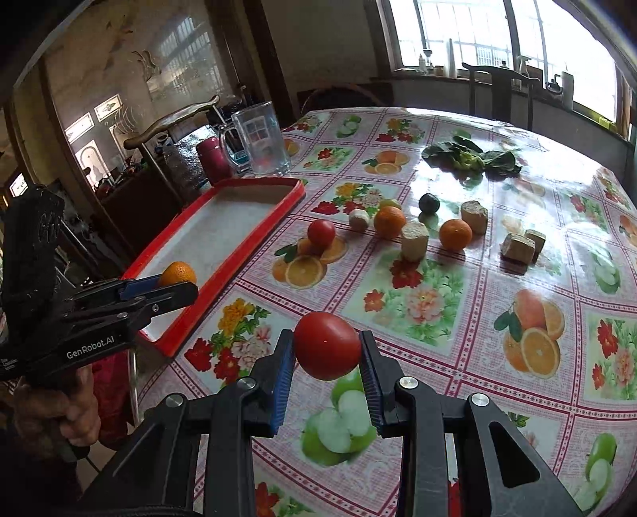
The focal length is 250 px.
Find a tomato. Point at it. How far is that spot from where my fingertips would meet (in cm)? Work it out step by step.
Where the fingertips would meet: at (326, 341), depth: about 12.9 cm
Tomato: at (326, 344), depth: about 10.3 cm
Forward = object depth - fingertip depth = 10.3 - 12.9 = -2.6 cm
Right of the fingertips: about 0.0 cm
Down from the fingertips: about -0.6 cm
Distance = sqrt(forward^2 + right^2 + down^2) = sqrt((-2.6)^2 + 0.0^2 + (-0.6)^2) = 2.7 cm
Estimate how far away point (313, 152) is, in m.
0.48
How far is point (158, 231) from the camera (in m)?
1.09
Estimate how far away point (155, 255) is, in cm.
34.5
